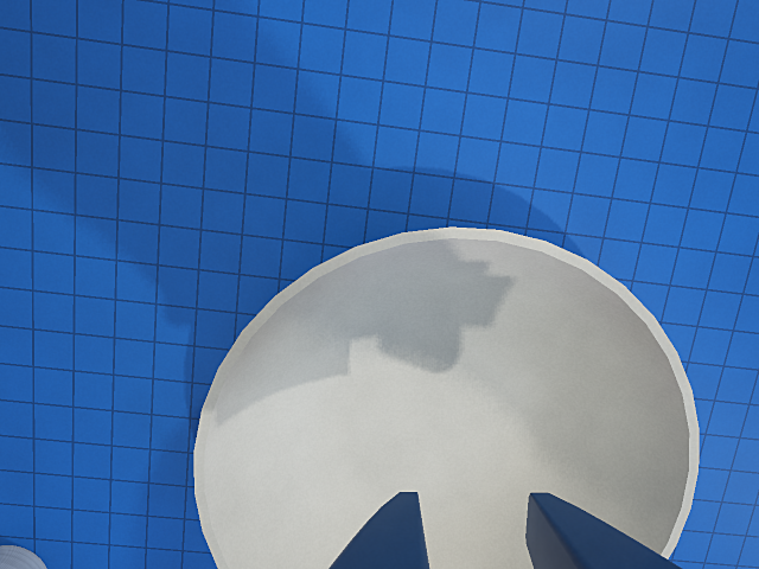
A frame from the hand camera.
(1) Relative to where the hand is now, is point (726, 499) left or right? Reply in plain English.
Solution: I'm going with right.
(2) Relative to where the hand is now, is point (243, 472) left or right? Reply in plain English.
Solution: I'm going with left.
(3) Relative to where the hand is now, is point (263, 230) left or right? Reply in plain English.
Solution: I'm going with left.
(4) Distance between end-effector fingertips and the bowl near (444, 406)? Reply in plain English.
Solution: Something like 2.3 in.
